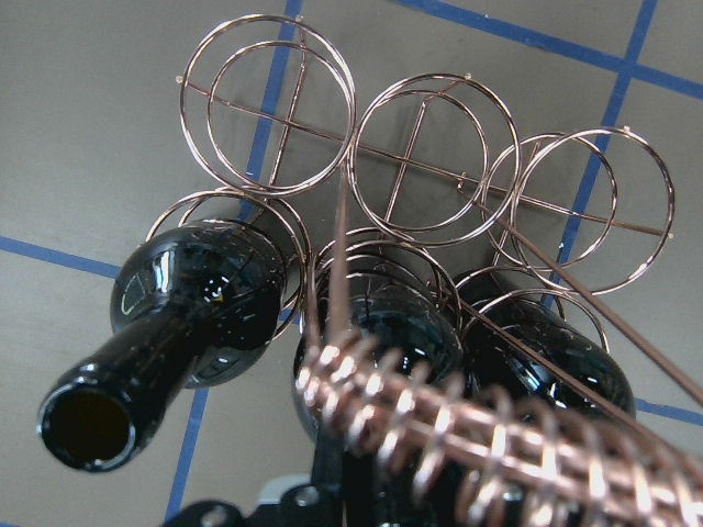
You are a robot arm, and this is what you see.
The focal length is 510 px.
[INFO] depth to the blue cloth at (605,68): no blue cloth in view
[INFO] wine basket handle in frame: YES
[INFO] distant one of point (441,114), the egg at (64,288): not found
